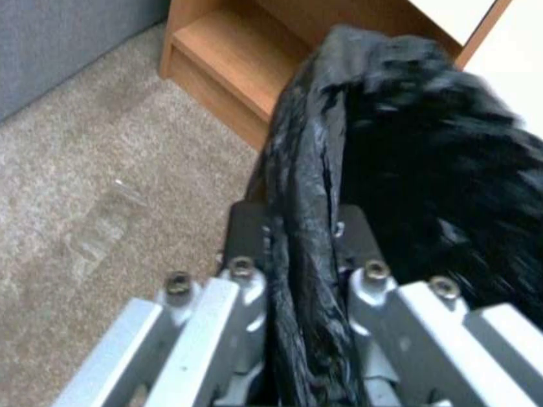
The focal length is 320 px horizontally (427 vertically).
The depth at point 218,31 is 58 cm.
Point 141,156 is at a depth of 45 cm.
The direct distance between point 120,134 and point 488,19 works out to 48 cm.
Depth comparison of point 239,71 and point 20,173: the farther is point 239,71.
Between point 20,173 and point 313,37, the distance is 60 cm.
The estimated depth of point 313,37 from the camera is 73 cm.
